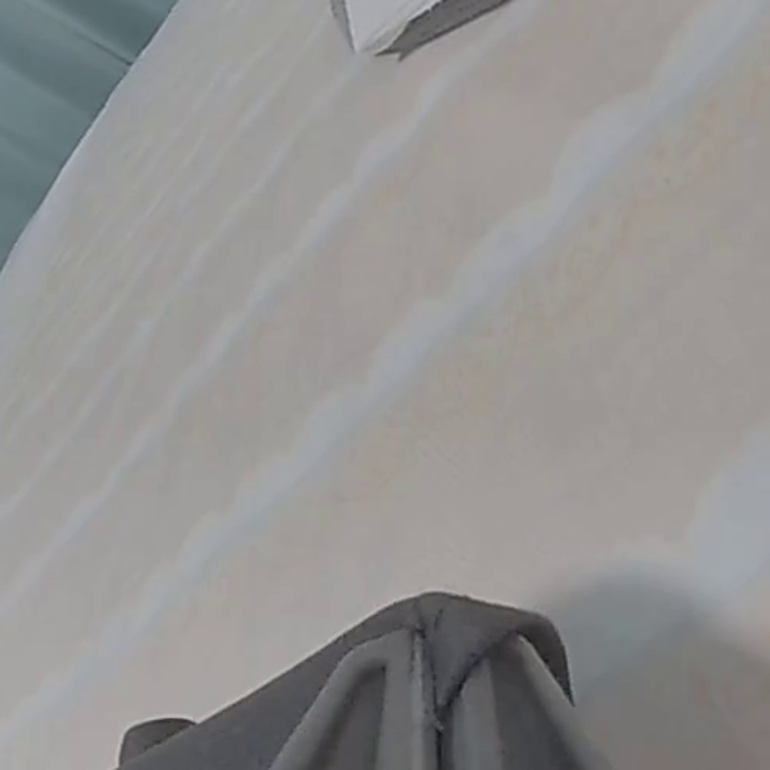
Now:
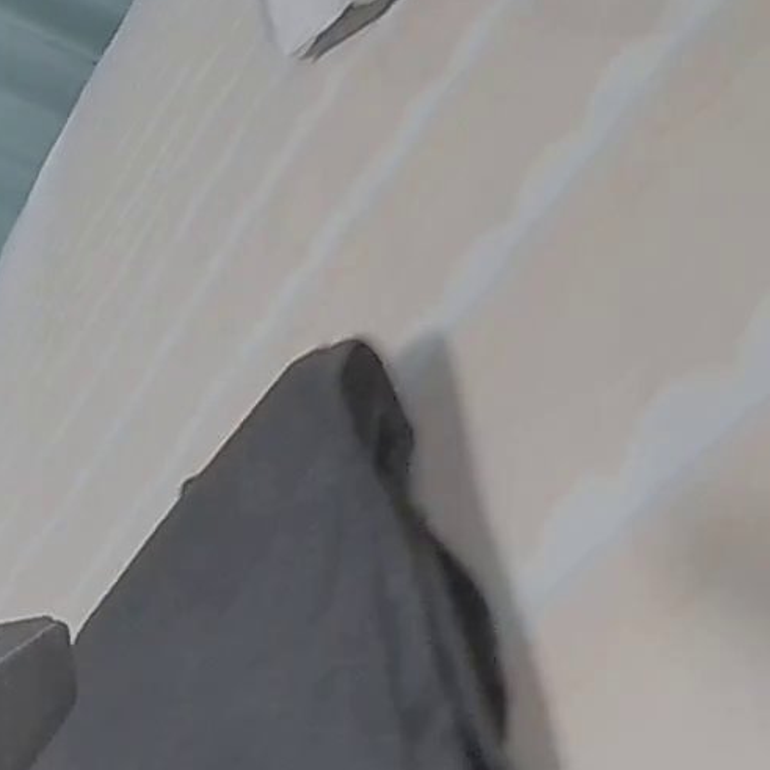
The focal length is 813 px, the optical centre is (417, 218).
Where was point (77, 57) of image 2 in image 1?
[116, 56]
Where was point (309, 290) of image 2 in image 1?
[370, 427]
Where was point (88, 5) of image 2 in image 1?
[135, 5]
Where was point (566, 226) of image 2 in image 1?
out of view
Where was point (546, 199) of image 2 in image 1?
out of view
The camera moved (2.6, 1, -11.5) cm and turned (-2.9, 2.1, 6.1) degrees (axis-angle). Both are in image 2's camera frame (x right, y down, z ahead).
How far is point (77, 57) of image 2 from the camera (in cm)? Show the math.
Match in image 1: (116, 56)
Lens distortion: too large to triangulate
Depth by eye ~ 167.7 cm
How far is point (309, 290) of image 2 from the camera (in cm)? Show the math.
Match in image 1: (370, 427)
Lens distortion: small
With the camera's turn undone = (370, 427) rotated by (2.9, -2.1, -6.1) degrees = (361, 389)
Shift in y = 389 - 290 = 99 px
Pixels from centre = 389 - 218 = 171 px
Depth = (focal length * move down - pixels from centre * move ahead) / shift = (813 * 1 - 171 * (-11.5)) / 99 = (813 - (-1966.5)) / 99 = 2779.5 / 99 = 28.1 cm
